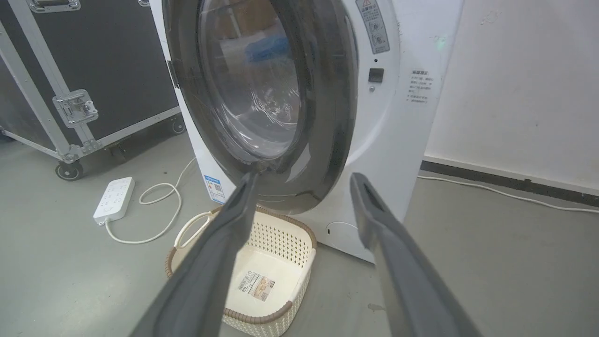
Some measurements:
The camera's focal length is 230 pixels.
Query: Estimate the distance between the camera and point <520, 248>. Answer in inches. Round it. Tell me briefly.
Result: The distance from the camera to point <520, 248> is 24 in.
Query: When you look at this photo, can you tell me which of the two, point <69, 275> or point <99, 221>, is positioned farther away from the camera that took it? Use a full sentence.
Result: In terms of distance to the camera, between point <69, 275> and point <99, 221> the larger belongs to point <99, 221>.
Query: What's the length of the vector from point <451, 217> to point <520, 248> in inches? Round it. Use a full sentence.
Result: The actual distance between point <451, 217> and point <520, 248> is close to 7 in.
